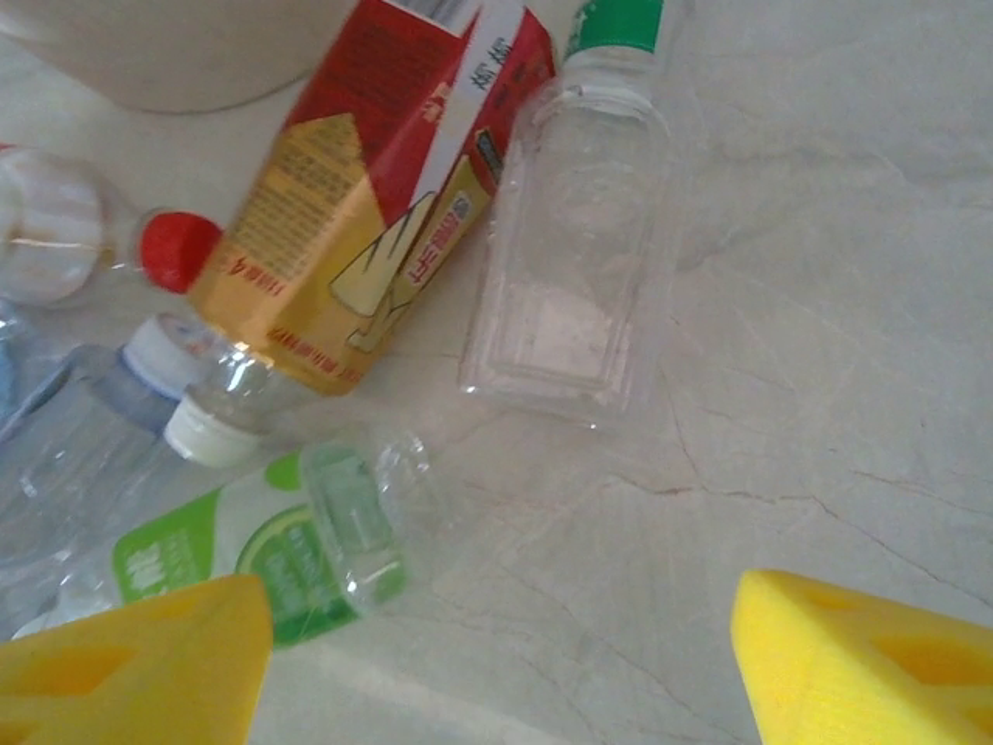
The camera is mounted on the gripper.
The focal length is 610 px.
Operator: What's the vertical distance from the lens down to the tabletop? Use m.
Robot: The camera is at 0.226m.
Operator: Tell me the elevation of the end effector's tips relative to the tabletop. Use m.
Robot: The tips are 0.132m up.
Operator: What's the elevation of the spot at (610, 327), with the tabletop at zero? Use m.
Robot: Its height is 0.051m.
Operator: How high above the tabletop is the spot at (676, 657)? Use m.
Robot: Its height is 0.000m.
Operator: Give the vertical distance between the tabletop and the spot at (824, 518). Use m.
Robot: It's 0.000m up.
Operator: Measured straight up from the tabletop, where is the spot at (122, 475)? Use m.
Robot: Its height is 0.036m.
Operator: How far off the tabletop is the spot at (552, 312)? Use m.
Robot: Its height is 0.053m.
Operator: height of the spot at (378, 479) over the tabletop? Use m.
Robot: Its height is 0.029m.
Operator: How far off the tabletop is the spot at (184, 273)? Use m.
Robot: It's 0.038m up.
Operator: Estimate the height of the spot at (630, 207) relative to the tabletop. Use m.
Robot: It's 0.049m up.
